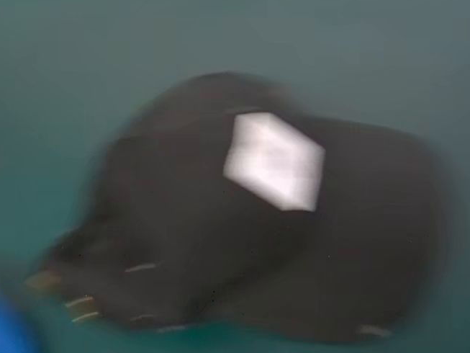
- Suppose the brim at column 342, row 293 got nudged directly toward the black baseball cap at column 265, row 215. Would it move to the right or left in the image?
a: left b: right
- a
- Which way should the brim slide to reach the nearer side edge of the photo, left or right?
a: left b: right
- b
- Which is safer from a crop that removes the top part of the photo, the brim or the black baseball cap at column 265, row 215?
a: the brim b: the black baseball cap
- a
